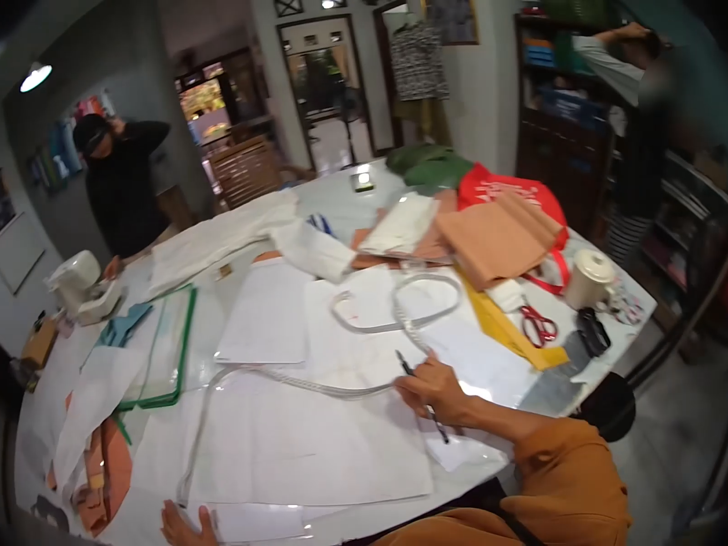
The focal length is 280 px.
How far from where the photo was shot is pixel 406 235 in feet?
2.254

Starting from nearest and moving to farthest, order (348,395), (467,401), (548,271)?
1. (467,401)
2. (348,395)
3. (548,271)

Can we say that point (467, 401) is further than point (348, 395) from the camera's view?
No

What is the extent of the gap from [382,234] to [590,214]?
176.4 centimetres

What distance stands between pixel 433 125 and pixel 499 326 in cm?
168.2

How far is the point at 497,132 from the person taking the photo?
170.5 centimetres

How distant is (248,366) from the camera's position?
0.519 meters

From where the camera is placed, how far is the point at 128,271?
90.8 cm

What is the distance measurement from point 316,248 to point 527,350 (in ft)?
1.673

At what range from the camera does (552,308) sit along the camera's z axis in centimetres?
48.9

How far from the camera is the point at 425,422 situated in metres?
0.390

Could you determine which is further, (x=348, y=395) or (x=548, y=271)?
(x=548, y=271)

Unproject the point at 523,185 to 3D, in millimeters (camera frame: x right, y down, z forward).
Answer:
(529, -295, 790)

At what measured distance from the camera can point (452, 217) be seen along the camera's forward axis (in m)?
0.699

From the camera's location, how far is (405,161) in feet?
3.315

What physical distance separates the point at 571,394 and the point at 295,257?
2.306ft

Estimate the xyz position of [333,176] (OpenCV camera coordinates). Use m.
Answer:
(-0.128, -0.421, 1.159)

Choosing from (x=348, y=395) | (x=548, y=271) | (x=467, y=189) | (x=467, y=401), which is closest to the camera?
(x=467, y=401)

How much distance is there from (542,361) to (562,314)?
131mm

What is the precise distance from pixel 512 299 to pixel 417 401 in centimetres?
31.2

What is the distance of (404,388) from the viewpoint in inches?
14.42

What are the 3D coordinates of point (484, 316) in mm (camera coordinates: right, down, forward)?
(241, 85, 519)

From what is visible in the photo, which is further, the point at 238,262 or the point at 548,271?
the point at 238,262
